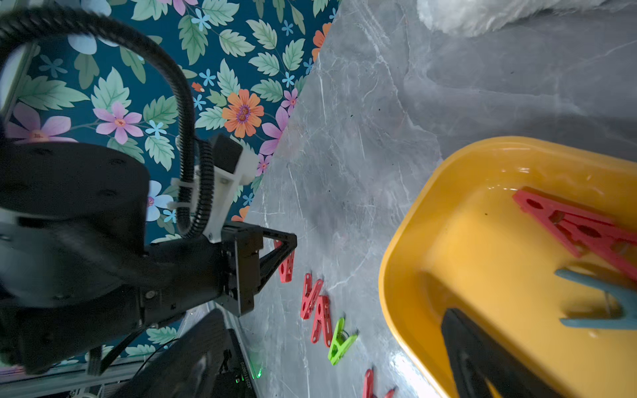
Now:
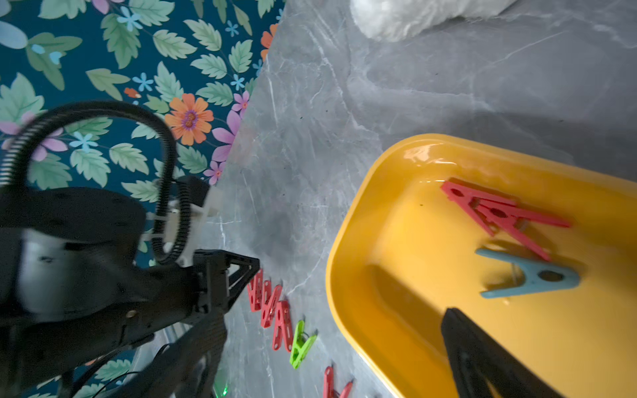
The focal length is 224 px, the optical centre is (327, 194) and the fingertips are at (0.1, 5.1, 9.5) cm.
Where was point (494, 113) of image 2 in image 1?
[586, 118]
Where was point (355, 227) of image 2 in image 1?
[412, 230]
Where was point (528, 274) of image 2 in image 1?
[627, 306]
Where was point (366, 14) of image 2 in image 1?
[447, 6]
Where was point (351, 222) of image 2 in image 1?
[409, 224]
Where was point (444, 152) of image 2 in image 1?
[523, 158]
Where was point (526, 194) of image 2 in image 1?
[629, 213]
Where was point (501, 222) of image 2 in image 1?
[593, 242]
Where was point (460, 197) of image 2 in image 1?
[538, 210]
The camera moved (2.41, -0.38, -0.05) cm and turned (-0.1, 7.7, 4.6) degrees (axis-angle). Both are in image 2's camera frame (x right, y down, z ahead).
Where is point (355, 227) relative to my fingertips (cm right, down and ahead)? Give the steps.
Match in image 1: (412, 230)
Lens distortion: small
Without the rotation = (412, 230) rotated by (0.1, -7.7, -4.6) degrees = (382, 223)
Parallax in x = 382 - 355 = 27 px
Pixels from centre = 382 - 327 = 55 px
Depth = (focal length * move right - pixels from centre * move ahead) / parallax = (224 * 2.41 - 55 * (-0.05)) / 27 = (539.84 - (-2.75)) / 27 = 542.59 / 27 = 20.1 cm
Right of the camera ~ 2.5 cm
Down from the camera ~ 2.8 cm
Offset = (right, down, depth) - fingertips = (2.5, 2.8, 20.1) - (0.1, 5.1, 9.5) = (2.4, -2.3, 10.6) cm
Is that point where the fingertips would close? no
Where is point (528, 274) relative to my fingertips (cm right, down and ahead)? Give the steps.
Match in image 1: (627, 306)
Lens distortion: small
Without the rotation = (627, 306) rotated by (0.1, -7.7, -4.6) degrees = (562, 269)
Parallax in x = 562 - 528 = 34 px
Pixels from centre = 562 - 327 = 235 px
Depth = (focal length * move right - pixels from centre * move ahead) / parallax = (224 * 2.41 - 235 * (-0.05)) / 34 = (539.84 - (-11.75)) / 34 = 551.59 / 34 = 16.2 cm
Right of the camera ~ 14.6 cm
Down from the camera ~ 5.5 cm
Offset = (right, down, depth) - fingertips = (14.6, 5.5, 16.2) - (0.1, 5.1, 9.5) = (14.5, 0.4, 6.7) cm
Is that point where the fingertips would close? no
